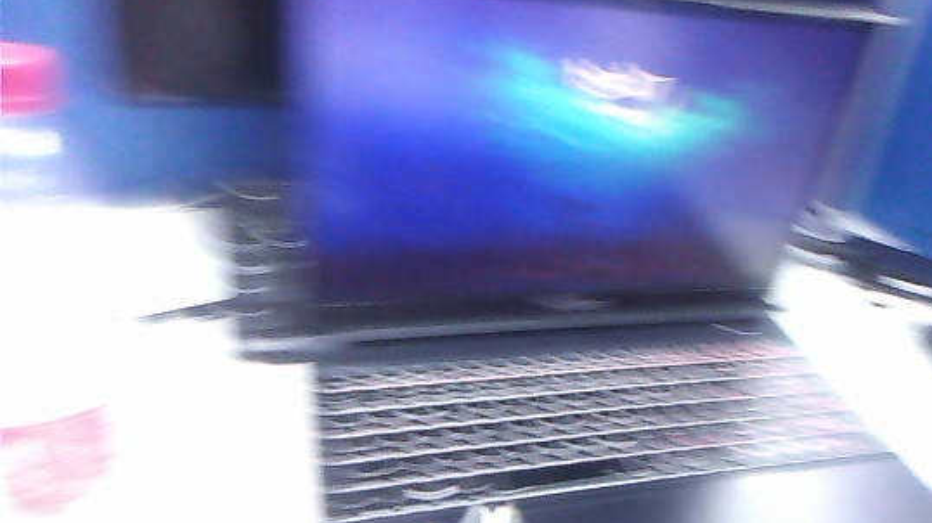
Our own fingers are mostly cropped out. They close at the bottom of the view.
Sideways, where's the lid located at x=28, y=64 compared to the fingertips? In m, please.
0.178 to the left
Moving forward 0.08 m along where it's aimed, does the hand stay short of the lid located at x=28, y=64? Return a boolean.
true
